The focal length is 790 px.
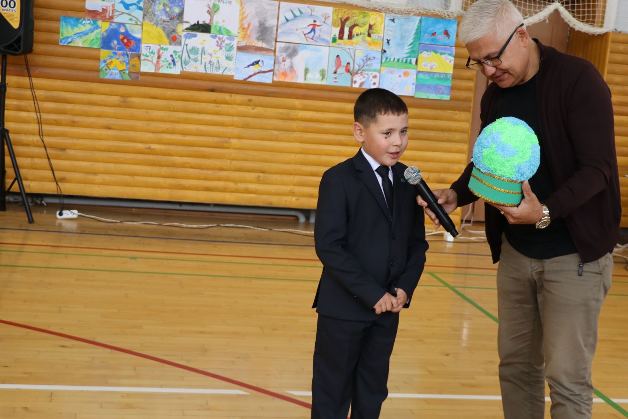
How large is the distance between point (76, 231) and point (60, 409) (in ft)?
12.2

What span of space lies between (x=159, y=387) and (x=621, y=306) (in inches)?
138

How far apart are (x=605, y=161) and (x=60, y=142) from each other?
6.12 meters

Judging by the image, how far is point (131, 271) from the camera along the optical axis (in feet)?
17.6

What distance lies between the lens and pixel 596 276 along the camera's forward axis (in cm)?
225

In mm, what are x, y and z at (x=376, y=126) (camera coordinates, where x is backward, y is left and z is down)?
(-2423, -193, -254)

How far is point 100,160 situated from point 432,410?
503cm

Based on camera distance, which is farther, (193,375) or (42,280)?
(42,280)

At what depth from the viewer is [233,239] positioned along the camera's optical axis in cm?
683

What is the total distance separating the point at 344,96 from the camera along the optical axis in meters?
7.64

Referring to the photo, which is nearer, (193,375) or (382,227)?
(382,227)

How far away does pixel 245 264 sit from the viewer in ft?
19.3

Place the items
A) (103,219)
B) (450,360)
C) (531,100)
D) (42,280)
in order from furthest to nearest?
(103,219) → (42,280) → (450,360) → (531,100)

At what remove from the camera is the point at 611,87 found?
26.1 feet

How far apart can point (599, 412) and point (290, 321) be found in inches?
70.0

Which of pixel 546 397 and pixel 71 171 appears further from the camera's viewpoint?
pixel 71 171

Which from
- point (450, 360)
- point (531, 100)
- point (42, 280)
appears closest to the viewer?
point (531, 100)

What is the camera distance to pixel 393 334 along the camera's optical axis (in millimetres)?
2573

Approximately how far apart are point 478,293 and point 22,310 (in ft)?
9.87

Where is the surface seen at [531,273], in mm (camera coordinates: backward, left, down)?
(-2345, -652, 193)

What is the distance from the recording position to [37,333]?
153 inches

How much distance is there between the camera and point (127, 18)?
288 inches

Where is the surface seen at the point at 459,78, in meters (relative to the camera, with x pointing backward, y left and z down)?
(-7.81, -1.44, -1.30)
